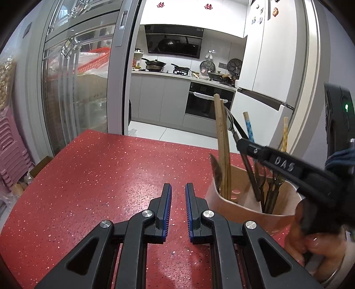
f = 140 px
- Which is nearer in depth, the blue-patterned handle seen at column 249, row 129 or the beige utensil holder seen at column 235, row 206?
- The beige utensil holder
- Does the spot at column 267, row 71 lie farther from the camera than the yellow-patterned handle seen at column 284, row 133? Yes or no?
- Yes
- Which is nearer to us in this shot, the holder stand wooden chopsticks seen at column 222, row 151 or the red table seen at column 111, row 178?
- The holder stand wooden chopsticks
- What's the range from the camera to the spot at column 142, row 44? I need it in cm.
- 172.1cm
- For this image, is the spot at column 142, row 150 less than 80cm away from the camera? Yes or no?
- Yes
